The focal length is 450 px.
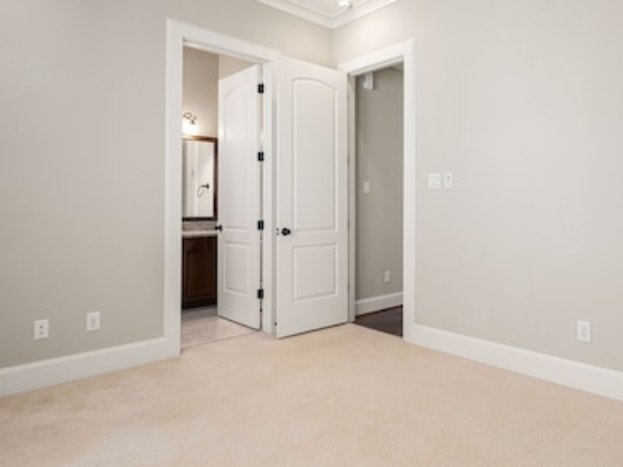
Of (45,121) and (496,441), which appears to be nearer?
(496,441)

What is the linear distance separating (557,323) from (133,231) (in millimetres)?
2910

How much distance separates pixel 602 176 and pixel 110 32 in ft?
10.8

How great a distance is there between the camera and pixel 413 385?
2.76m

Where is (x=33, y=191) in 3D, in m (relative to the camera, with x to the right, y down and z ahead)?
(-1.64, -0.26, 3.02)

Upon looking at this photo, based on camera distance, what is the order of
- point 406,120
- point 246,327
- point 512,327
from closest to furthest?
point 512,327 < point 406,120 < point 246,327

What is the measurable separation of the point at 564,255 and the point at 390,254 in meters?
2.39

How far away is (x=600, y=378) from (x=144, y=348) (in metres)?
3.01

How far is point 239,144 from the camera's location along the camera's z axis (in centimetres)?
435

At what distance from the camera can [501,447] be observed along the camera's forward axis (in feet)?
6.44

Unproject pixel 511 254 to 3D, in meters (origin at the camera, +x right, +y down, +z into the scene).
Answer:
(1.37, 0.14, 2.89)

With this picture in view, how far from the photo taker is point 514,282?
2.88 meters

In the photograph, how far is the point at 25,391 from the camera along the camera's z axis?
301 centimetres

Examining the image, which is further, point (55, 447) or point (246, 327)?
point (246, 327)

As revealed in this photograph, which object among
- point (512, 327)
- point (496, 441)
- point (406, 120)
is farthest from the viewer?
point (406, 120)

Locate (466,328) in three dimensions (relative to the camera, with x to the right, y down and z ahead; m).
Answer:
(1.16, 0.70, 3.20)

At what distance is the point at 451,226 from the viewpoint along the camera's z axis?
3.29 m

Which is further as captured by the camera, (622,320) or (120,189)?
(120,189)

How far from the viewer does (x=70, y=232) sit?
3144 millimetres

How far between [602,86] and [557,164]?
20.0 inches

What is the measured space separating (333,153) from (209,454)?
279cm

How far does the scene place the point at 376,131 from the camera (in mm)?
4686

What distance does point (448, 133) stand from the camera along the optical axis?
10.8 feet
